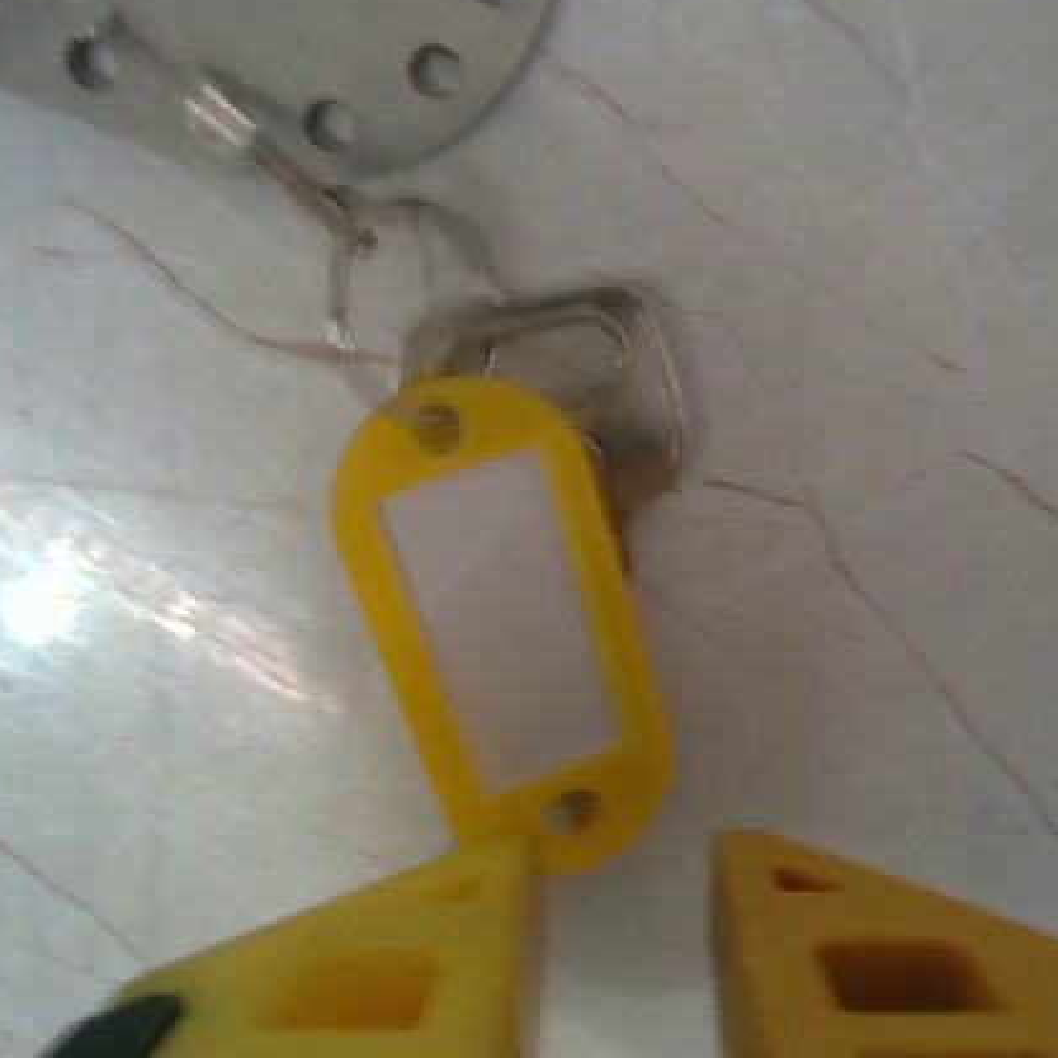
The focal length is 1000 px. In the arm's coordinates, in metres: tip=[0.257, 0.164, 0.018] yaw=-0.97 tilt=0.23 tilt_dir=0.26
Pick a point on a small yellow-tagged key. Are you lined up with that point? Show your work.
Small yellow-tagged key: pixel (635, 397)
Where the gripper would land: (618, 841)
Offset right in the image ≈ 0.002 m
Offset up in the image ≈ 0.045 m
Image right, in the arm's axes = (cos(yaw), sin(yaw)) = (cos(-0.97), sin(-0.97)) = (0.565, -0.825)
Image up, in the arm's axes = (-sin(yaw), cos(yaw)) = (0.825, 0.565)
Move = offset right · image right + offset up · image up = 0.002 · (0.565, -0.825) + 0.045 · (0.825, 0.565) = (0.038, 0.024) m
New position = tip + move = (0.257, 0.164) + (0.038, 0.024) = (0.295, 0.188) m
Length of the move = √(0.038² + 0.024²) = 0.045 m
Lined up (within 0.02 m)? 0.045 ≥ 0.02, so no
